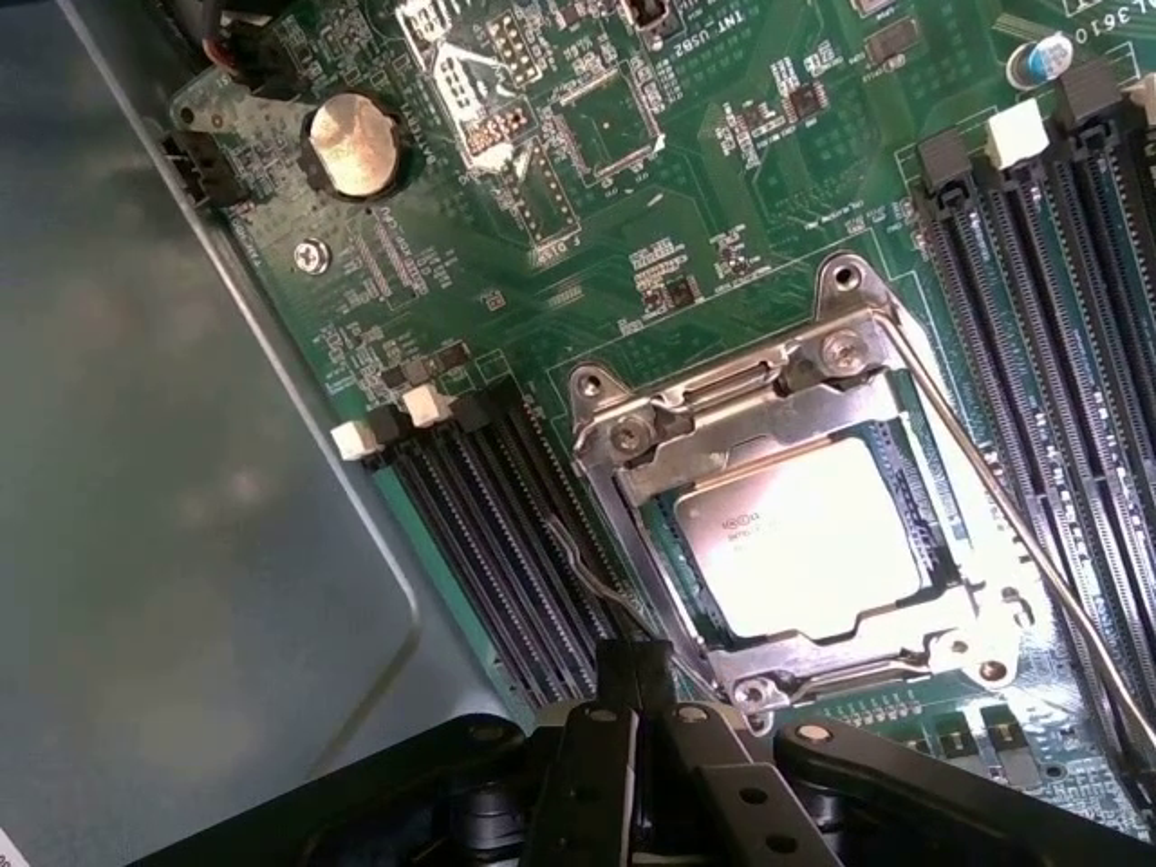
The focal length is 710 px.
I want to know how far the coin battery at pixel (354, 145) is from the cpu at pixel (808, 544). Answer: Best guess: 4.9 in.
Width of the cpu please. Answer: Close to 1.7 in.
